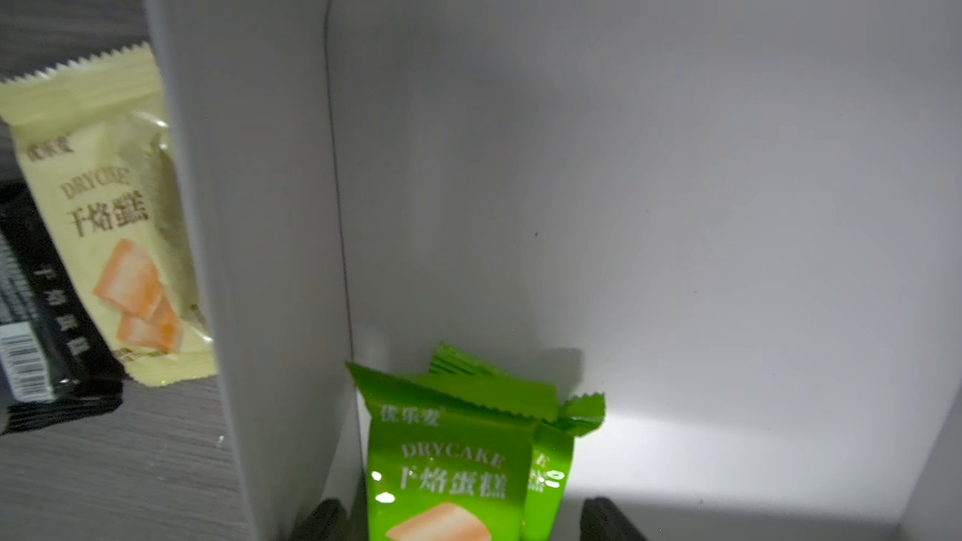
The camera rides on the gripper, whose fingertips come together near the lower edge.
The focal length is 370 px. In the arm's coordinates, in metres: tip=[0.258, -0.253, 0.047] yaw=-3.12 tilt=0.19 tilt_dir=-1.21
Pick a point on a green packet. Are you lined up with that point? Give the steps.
Green packet: at (454, 427)
Spot straight below the gripper: (453, 521)
Error right in the image ~ -0.001 m
Error up in the image ~ 0.023 m
Image right, in the arm's axes = (cos(yaw), sin(yaw)) = (cos(-3.12), sin(-3.12)) = (-1.000, -0.022)
Image up, in the arm's axes = (-sin(yaw), cos(yaw)) = (0.022, -1.000)
Move = error right * image right + error up * image up = -0.001 * (-1.000, -0.022) + 0.023 * (0.022, -1.000) = (0.002, -0.023) m
Goal = tip + move = (0.258, -0.253) + (0.002, -0.023) = (0.260, -0.276) m
Length of the move = sqrt(0.002**2 + (-0.023)**2) = 0.023 m
Lined up (within 0.02 m)? 0.023 >= 0.02, so no
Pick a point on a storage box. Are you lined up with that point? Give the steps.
Storage box: at (650, 198)
Spot straight below the gripper: (453, 521)
Error right in the image ~ 0.051 m
Error up in the image ~ 0.076 m
Image right, in the arm's axes = (cos(yaw), sin(yaw)) = (cos(-3.12), sin(-3.12)) = (-1.000, -0.022)
Image up, in the arm's axes = (-sin(yaw), cos(yaw)) = (0.022, -1.000)
Move = error right * image right + error up * image up = 0.051 * (-1.000, -0.022) + 0.076 * (0.022, -1.000) = (-0.049, -0.077) m
Goal = tip + move = (0.258, -0.253) + (-0.049, -0.077) = (0.209, -0.330) m
Length of the move = sqrt((-0.049)**2 + (-0.077)**2) = 0.091 m
Lined up (within 0.02 m)? 0.091 >= 0.02, so no
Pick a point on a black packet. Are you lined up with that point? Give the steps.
Black packet: at (36, 352)
Spot straight below the gripper: (453, 521)
Error right in the image ~ -0.137 m
Error up in the image ~ 0.032 m
Image right, in the arm's axes = (cos(yaw), sin(yaw)) = (cos(-3.12), sin(-3.12)) = (-1.000, -0.022)
Image up, in the arm's axes = (-sin(yaw), cos(yaw)) = (0.022, -1.000)
Move = error right * image right + error up * image up = -0.137 * (-1.000, -0.022) + 0.032 * (0.022, -1.000) = (0.138, -0.029) m
Goal = tip + move = (0.258, -0.253) + (0.138, -0.029) = (0.396, -0.282) m
Length of the move = sqrt(0.138**2 + (-0.029)**2) = 0.141 m
Lined up (within 0.02 m)? 0.141 >= 0.02, so no
